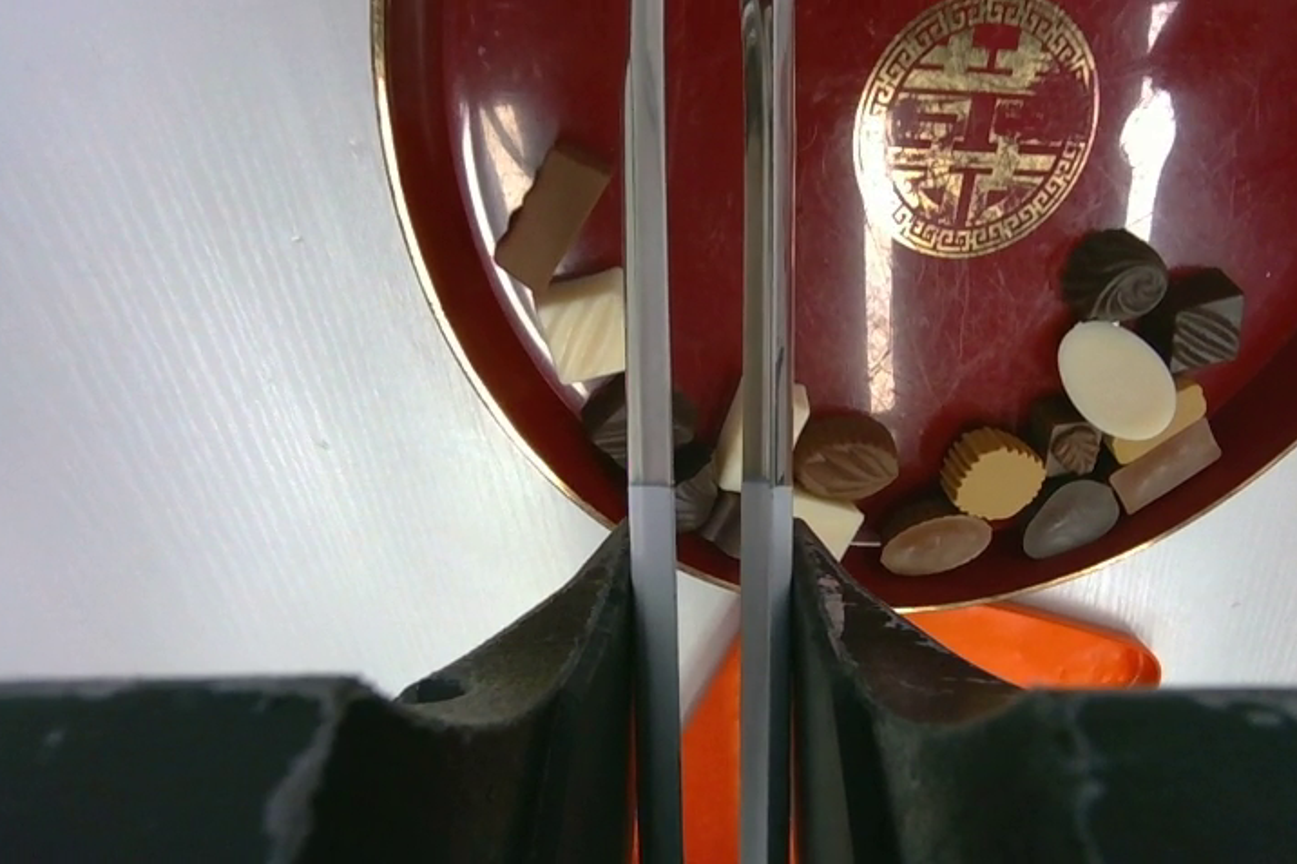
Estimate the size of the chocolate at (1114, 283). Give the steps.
Actual size ≈ 2.6 cm
Endpoints: (1114, 230), (1114, 319)
Size in pixels = 319 - 230 = 89 px
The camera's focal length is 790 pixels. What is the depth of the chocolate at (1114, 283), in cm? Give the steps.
Distance from the camera = focal length · actual size / size in pixels = 790 · 2.6 / 89 = 23.1 cm
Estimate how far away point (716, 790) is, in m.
0.33
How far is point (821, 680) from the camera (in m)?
0.09
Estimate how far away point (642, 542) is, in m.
0.11
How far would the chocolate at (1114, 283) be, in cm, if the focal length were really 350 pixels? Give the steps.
Distance from the camera = focal length · actual size / size in pixels = 350 · 2.6 / 89 = 10.2 cm
